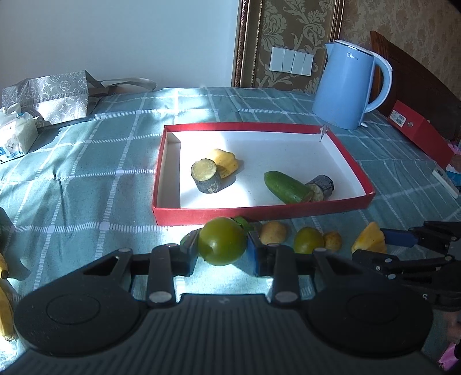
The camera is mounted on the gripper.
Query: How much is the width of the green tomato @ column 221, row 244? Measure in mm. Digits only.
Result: 32
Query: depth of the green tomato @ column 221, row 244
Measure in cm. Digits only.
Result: 13.1
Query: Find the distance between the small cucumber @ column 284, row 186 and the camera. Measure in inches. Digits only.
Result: 10.6
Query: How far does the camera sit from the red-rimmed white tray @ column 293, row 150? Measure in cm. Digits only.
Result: 37.7
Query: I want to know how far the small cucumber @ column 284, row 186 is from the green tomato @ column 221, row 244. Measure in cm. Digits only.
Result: 16.2
